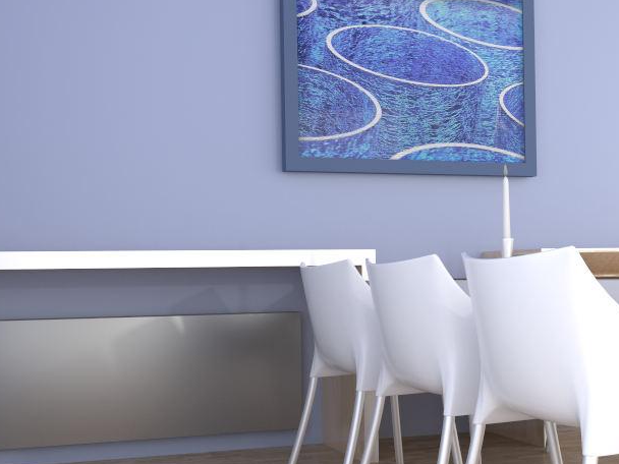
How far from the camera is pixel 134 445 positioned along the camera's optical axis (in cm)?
366

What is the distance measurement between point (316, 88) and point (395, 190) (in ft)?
1.96

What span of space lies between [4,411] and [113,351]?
475 millimetres

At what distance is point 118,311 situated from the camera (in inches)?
145

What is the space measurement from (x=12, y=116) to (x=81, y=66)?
349mm

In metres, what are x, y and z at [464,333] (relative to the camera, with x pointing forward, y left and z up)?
(2.41, -0.41, -0.27)

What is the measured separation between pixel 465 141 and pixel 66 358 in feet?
6.66

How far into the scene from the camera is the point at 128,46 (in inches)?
147

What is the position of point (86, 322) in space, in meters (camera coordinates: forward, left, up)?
(3.54, 0.89, -0.36)

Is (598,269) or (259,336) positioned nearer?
(598,269)

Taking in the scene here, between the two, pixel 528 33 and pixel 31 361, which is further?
pixel 528 33

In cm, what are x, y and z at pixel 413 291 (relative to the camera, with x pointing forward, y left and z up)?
(246, -28, -16)

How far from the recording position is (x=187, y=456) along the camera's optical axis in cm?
368

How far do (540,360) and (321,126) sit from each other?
7.16 feet

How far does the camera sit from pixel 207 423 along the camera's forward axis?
3.69 meters

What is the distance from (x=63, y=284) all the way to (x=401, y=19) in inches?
74.5

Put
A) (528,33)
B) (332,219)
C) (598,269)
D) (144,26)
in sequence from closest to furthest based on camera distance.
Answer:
(598,269) → (144,26) → (332,219) → (528,33)

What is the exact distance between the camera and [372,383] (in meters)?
2.93

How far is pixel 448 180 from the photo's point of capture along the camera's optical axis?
167 inches

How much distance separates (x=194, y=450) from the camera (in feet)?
12.3

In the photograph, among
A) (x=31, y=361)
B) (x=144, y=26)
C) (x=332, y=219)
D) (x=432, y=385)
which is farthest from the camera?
(x=332, y=219)

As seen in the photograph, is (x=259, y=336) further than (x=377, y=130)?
No

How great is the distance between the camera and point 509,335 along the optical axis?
2.01 meters
